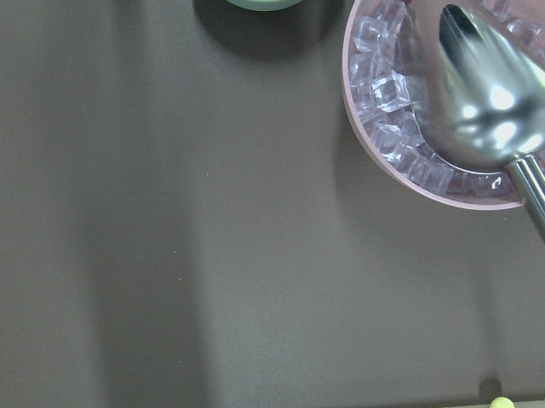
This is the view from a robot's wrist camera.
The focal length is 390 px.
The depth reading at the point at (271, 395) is 362 mm.
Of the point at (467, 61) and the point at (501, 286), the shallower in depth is the point at (467, 61).
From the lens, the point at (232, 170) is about 359 mm away.
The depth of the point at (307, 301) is 363 mm.
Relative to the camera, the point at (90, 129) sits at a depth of 354 mm.
